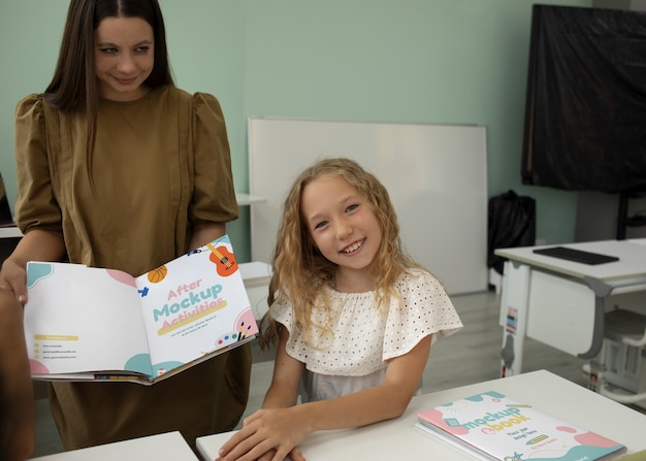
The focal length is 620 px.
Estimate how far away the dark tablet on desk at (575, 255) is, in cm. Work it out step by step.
Opposite edges: (533, 250), (619, 259)
True size ≈ 37.6 cm
Size in pixels = √((619 − 533)² + (259 − 250)²) = 86 px
Depth = focal length × true size ÷ size in pixels = 620 × 37.6 ÷ 86 = 271.1 cm
